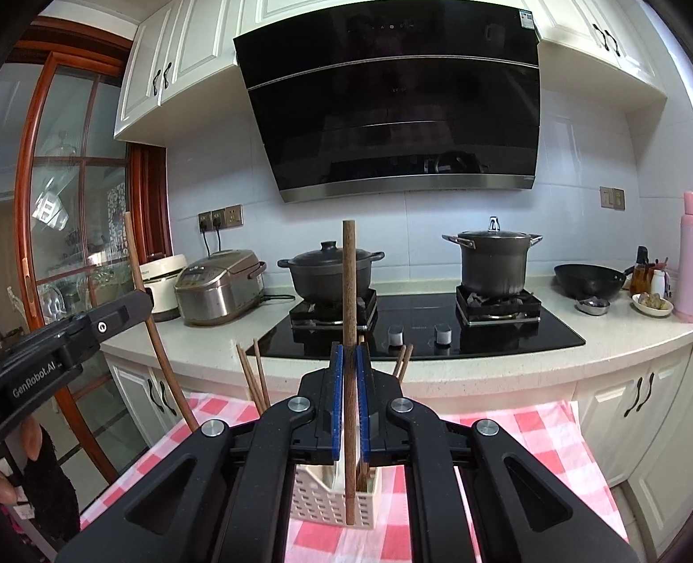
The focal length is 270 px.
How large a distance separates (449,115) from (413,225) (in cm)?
42.7

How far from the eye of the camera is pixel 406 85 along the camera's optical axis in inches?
24.59

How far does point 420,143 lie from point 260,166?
0.66 metres

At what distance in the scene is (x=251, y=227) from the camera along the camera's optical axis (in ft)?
3.64

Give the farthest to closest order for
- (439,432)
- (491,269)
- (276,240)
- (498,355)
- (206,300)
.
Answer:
(276,240) → (206,300) → (491,269) → (498,355) → (439,432)

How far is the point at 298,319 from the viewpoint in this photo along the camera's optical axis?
2.393 feet

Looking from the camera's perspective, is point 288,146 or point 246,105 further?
point 246,105

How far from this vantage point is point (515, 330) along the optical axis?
565 mm

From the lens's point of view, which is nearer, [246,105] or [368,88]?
[368,88]

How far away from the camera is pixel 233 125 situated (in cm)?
101.6

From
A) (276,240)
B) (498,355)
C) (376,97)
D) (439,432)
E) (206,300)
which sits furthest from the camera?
(276,240)

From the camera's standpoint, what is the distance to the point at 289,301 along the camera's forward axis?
40.39 inches

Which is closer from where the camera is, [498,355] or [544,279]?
[498,355]

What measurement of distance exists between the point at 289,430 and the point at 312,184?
36.18 inches

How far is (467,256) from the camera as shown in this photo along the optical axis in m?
0.67

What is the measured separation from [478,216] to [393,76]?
22.61 inches

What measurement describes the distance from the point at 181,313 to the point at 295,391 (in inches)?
22.44

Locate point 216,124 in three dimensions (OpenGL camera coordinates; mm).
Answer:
(-608, 735, -1028)

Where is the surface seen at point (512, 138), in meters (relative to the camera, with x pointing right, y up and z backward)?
(0.522, 0.453, -0.663)

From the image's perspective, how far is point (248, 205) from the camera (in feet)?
3.58

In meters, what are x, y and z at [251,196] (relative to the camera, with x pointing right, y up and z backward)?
(-0.404, 0.362, -1.078)

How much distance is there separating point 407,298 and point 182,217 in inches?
44.57

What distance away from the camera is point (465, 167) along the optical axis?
2.533 feet
